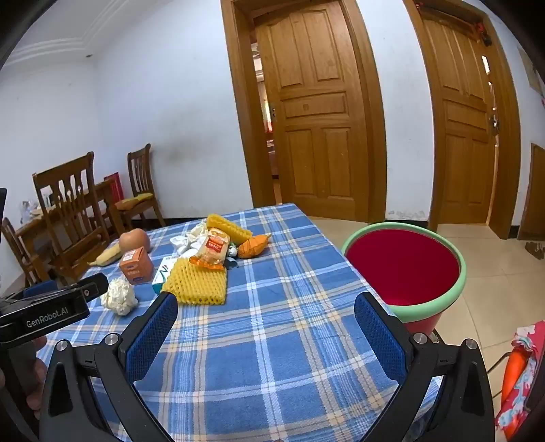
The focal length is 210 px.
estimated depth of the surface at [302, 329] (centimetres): 20.8
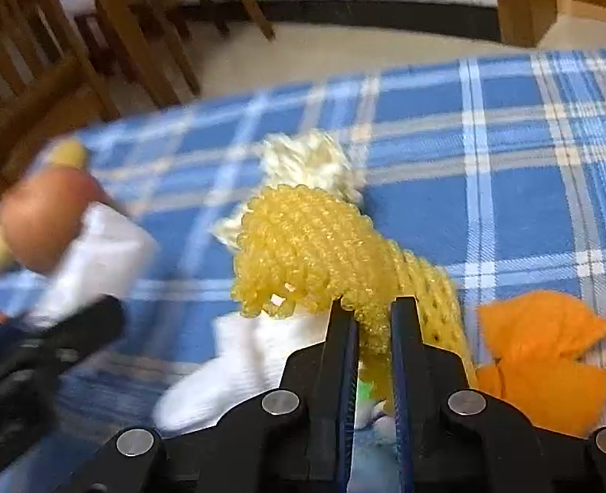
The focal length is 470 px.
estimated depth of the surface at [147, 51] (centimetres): 126.6
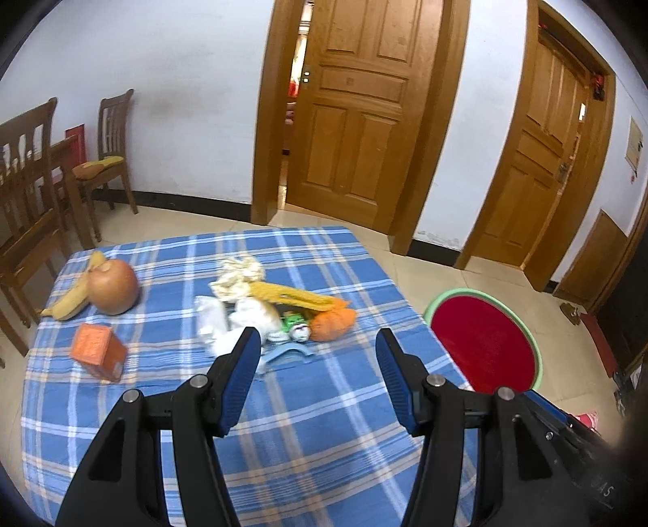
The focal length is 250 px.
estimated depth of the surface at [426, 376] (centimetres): 7.6
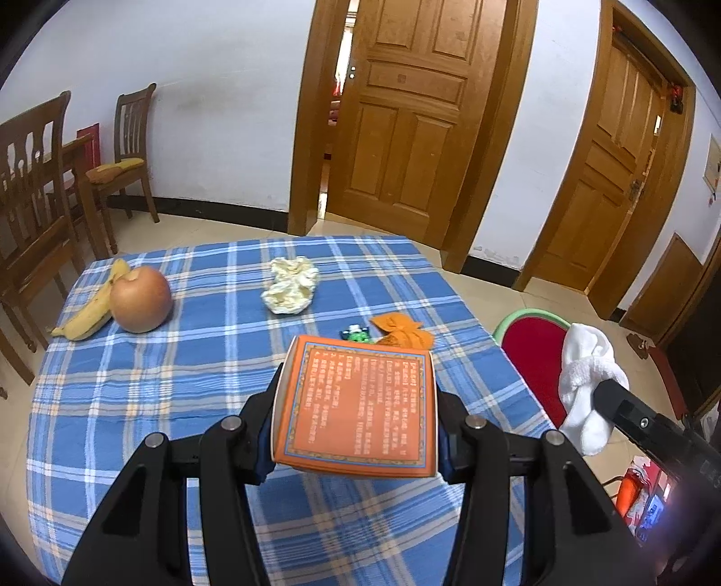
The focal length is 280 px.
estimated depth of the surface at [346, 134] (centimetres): 142.4
